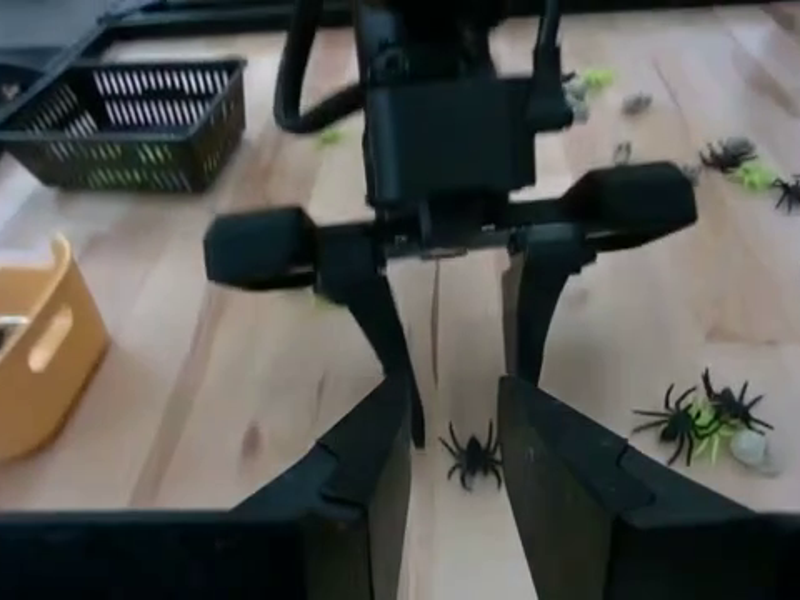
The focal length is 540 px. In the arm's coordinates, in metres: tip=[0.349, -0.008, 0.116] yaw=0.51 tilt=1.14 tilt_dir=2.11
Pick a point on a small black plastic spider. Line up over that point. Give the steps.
Small black plastic spider: at (795, 190)
Going straight down, the gripper lands at: (458, 595)
Error right in the image ≈ 0.221 m
Error up in the image ≈ 0.218 m
Image right, in the arm's axes = (cos(yaw), sin(yaw)) = (cos(0.51), sin(0.51)) = (0.873, 0.488)
Image up, in the arm's axes = (-sin(yaw), cos(yaw)) = (-0.488, 0.873)
Move = error right × image right + error up × image up = 0.221 × (0.873, 0.488) + 0.218 × (-0.488, 0.873) = (0.087, 0.298) m
Target = tip + move = (0.349, -0.008) + (0.087, 0.298) = (0.436, 0.290) m
Length of the move = √(0.087² + 0.298²) = 0.310 m
Already lined up (within 0.02 m)? 0.310 ≥ 0.02, so no
